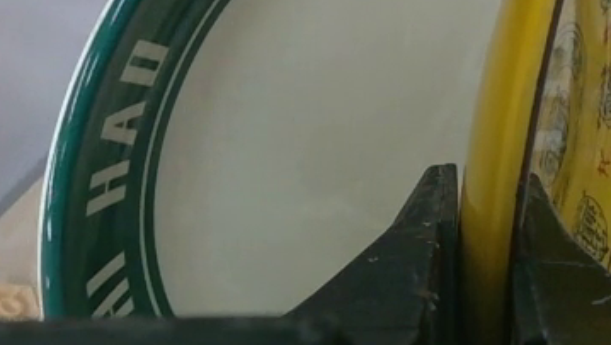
How far back from the lens is the spot at pixel (468, 16)? about 8 inches
depth check: the spot at pixel (470, 308) beyond the spot at pixel (237, 0)? no
the spot at pixel (422, 48) further from lens than the spot at pixel (31, 16) no
I want the one farther from the camera, the spot at pixel (140, 22) or the spot at pixel (16, 131). the spot at pixel (16, 131)
Report the point-to-point distance between the spot at pixel (468, 16) and the spot at pixel (140, 22). about 4 inches
